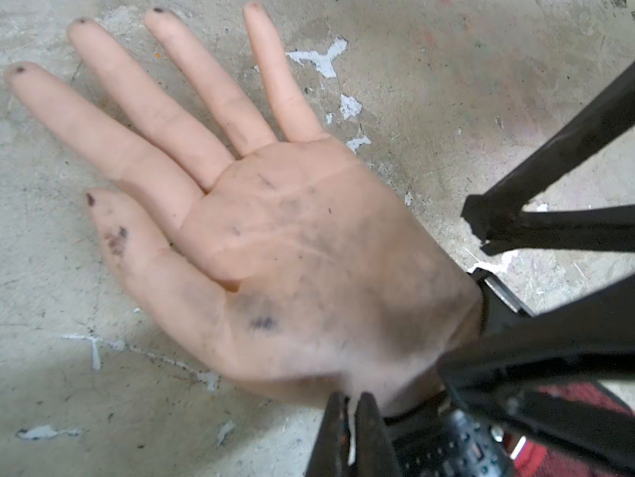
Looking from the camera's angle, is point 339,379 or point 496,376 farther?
point 339,379

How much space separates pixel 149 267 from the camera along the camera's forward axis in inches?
4.13

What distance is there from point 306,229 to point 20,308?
100 mm

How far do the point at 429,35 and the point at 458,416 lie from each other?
0.23 meters

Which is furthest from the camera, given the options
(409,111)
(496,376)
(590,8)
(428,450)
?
(590,8)

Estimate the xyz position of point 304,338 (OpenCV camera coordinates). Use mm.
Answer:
(-3, 25, 104)

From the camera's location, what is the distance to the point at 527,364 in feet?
0.22

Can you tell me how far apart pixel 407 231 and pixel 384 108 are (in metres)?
0.11

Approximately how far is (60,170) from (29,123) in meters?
0.02

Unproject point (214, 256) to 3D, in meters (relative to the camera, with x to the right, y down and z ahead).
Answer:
(-0.031, 0.005, 0.120)

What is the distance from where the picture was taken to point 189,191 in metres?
0.13

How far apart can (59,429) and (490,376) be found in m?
0.13

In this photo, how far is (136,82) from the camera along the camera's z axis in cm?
13.5

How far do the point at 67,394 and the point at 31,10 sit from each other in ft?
0.50

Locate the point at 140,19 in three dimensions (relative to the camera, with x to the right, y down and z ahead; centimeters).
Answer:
(-8.5, -10.0, 18.1)

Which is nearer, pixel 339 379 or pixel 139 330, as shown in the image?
pixel 339 379

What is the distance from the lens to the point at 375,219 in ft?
0.41

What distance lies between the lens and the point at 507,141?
23.2 cm

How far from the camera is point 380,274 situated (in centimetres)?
11.8

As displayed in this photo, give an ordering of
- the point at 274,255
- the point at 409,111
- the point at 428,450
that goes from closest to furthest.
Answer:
the point at 428,450, the point at 274,255, the point at 409,111

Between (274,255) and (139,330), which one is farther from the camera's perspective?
(139,330)

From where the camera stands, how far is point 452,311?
11.8 cm

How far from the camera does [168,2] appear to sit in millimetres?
188
